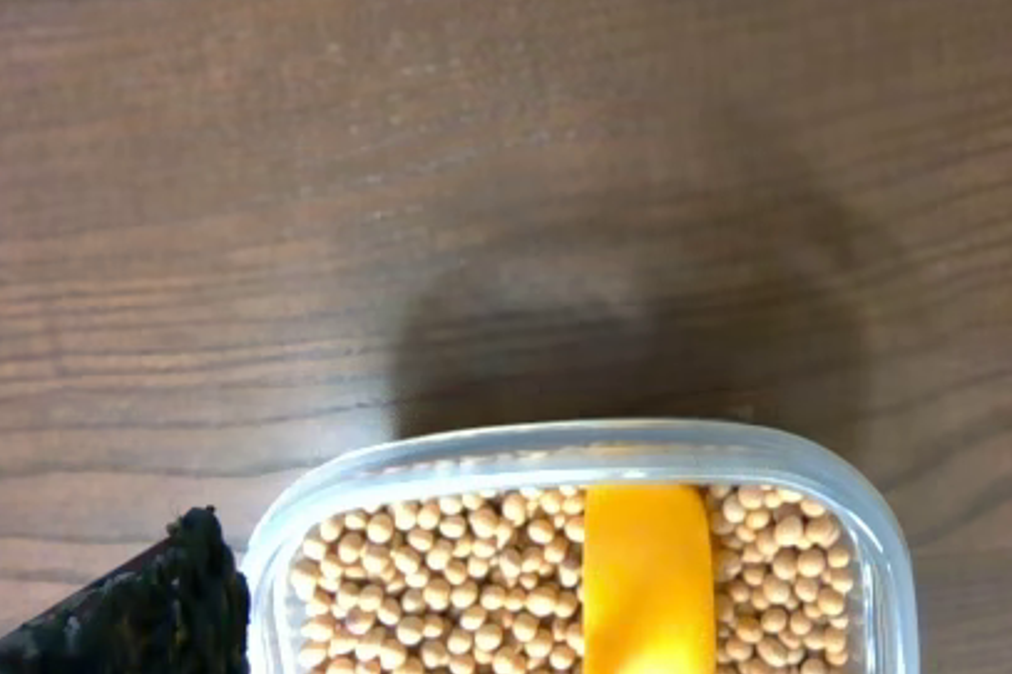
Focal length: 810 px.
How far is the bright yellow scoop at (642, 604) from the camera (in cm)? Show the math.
Physical size ≈ 3.0 cm
Endpoints: (585, 604), (712, 604)
Apparent size = 712 - 585 = 127 px
Depth = focal length × physical size / apparent size = 810 × 3.0 / 127 = 19.1 cm
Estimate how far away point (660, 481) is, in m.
0.182
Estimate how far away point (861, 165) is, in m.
0.241
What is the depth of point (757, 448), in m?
0.184
